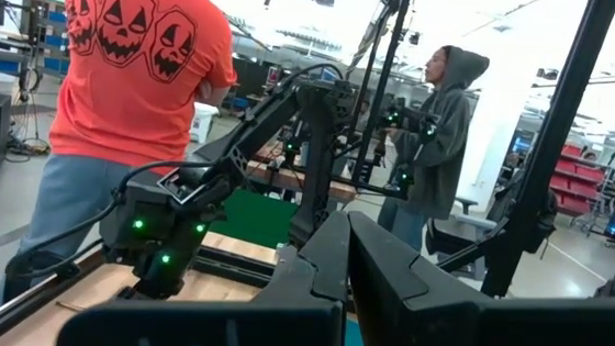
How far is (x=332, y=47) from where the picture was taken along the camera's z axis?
4.975 meters

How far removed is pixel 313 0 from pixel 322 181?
15.943 ft

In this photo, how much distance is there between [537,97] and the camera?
4505 mm

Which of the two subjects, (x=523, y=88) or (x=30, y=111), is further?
(x=30, y=111)

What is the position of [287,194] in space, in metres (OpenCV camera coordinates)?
(-0.100, 0.109, 1.787)

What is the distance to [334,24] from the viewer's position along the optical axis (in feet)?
16.006

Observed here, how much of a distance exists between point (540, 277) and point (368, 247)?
14.544 feet

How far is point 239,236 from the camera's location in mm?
1747

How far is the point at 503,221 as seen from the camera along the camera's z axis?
2.175 ft

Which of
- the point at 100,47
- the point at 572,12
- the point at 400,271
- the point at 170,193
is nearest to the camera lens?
the point at 400,271

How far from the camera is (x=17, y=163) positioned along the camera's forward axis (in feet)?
10.782

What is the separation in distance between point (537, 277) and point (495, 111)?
73.13 inches

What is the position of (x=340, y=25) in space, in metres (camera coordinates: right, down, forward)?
(0.467, -2.039, 4.865)

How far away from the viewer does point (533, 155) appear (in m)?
0.631

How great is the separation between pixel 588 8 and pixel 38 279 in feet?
3.301

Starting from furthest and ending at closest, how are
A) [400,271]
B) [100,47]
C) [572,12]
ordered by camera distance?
1. [572,12]
2. [100,47]
3. [400,271]

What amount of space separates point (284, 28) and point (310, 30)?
368 mm

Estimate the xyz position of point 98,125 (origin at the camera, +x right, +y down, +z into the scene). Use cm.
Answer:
(-55.8, -12.7, 95.6)

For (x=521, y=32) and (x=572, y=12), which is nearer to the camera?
(x=572, y=12)

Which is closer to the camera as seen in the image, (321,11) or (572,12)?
(572,12)

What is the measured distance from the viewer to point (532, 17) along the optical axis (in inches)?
150.14

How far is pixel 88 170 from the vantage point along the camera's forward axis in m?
1.008

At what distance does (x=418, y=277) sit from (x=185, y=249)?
46.8 centimetres
